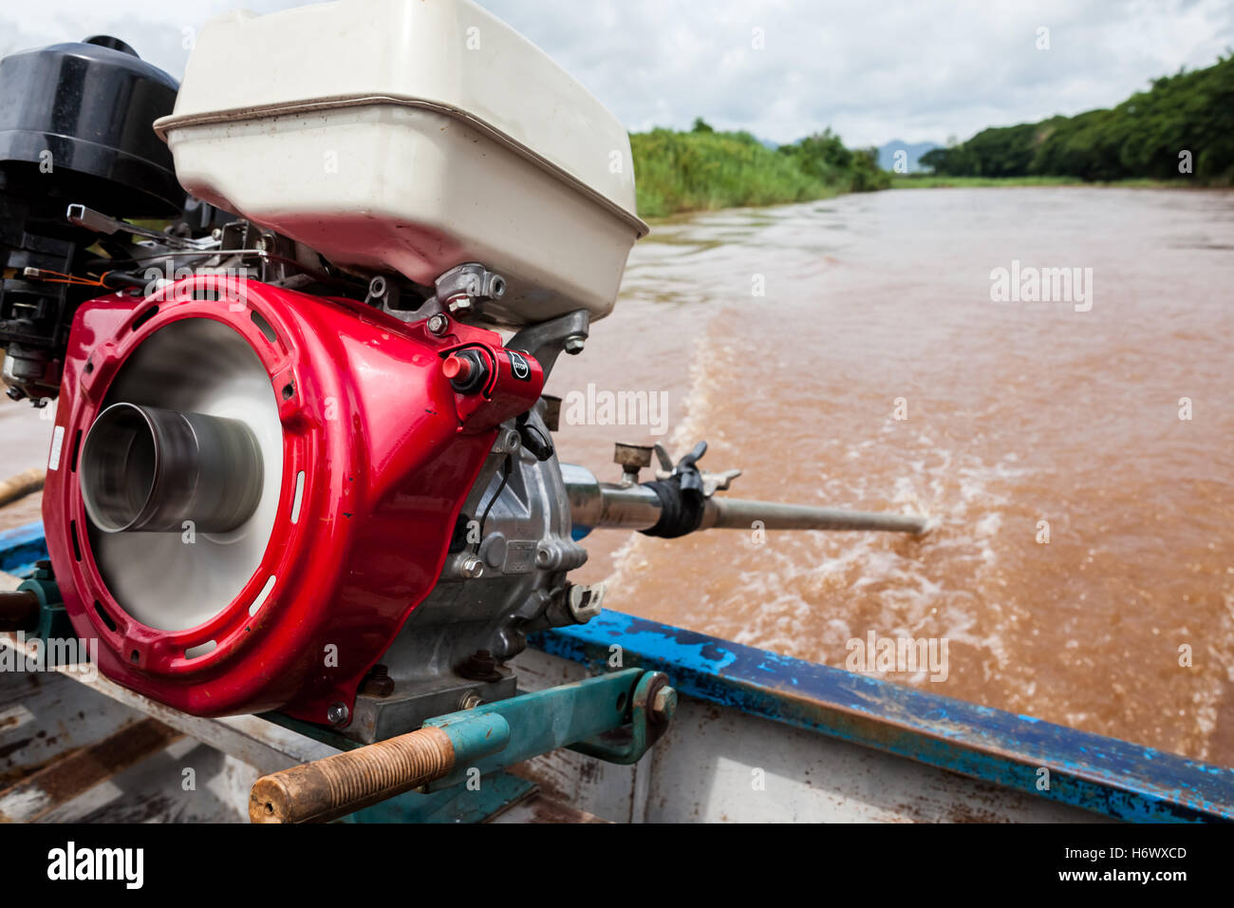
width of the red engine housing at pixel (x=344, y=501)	13.1in
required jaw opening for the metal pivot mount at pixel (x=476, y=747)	1.6in
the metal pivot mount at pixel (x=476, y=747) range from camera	29.5in
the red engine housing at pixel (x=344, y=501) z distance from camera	29.5in
